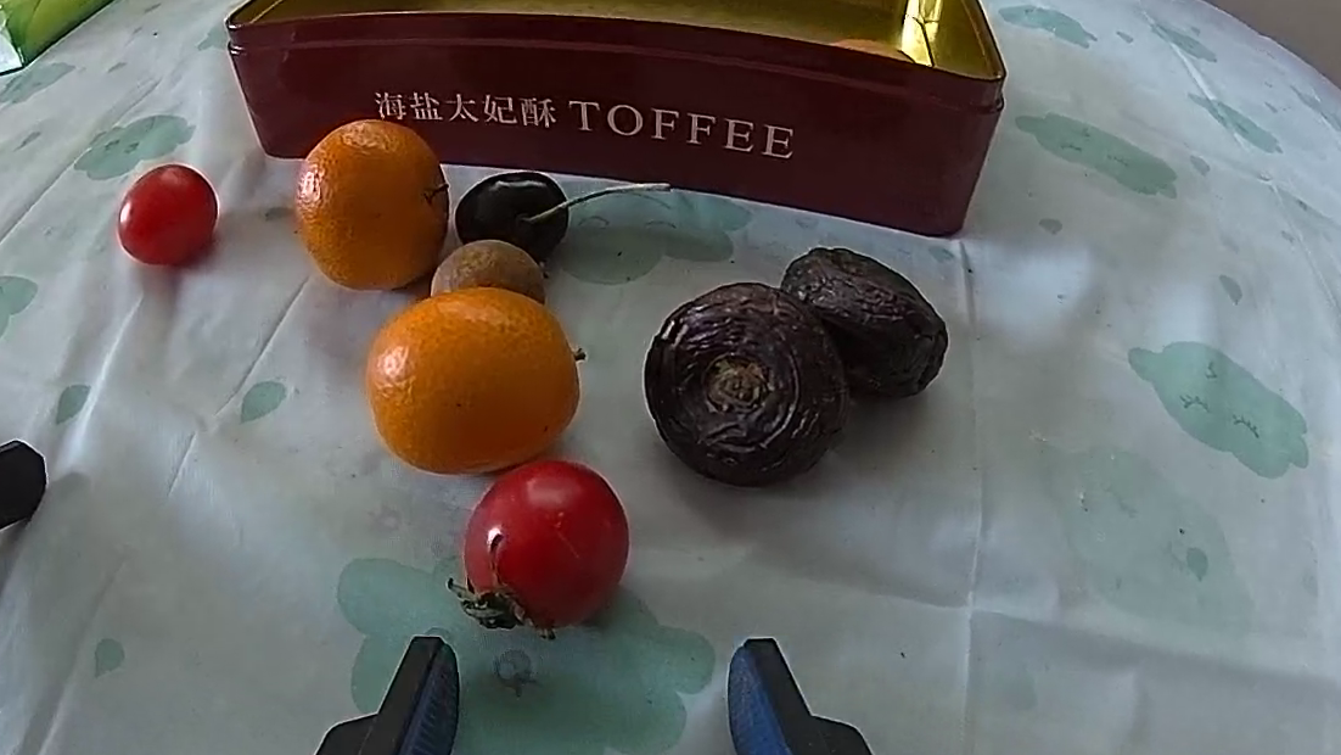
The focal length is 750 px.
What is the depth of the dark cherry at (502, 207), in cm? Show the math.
Actual span ≈ 2.7 cm
Opposite edges: (461, 197), (567, 224)
Span in pixels = sqrt((567 - 461)^2 + (224 - 197)^2) = 109 px
Depth = focal length * actual span / span in pixels = 750 * 2.7 / 109 = 18.6 cm
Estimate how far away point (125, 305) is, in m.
0.188
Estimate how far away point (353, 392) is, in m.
0.165
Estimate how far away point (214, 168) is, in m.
0.225
